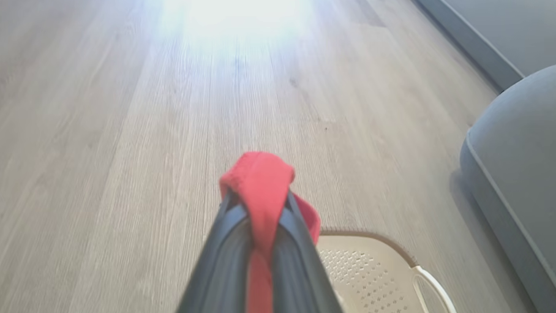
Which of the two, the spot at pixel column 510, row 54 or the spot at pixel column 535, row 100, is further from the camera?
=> The spot at pixel column 510, row 54
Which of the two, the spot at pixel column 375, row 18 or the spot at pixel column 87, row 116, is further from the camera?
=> The spot at pixel column 375, row 18
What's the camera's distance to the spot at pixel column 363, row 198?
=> Approx. 668 mm
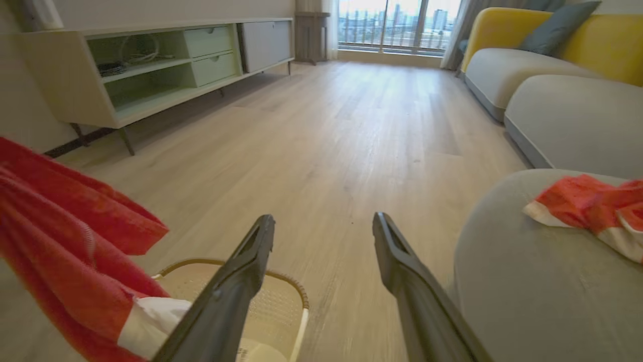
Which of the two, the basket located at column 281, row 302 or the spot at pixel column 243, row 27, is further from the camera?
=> The spot at pixel column 243, row 27
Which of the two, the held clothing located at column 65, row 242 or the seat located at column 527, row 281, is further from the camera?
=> The seat
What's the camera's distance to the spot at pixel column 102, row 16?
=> Approx. 1224 mm
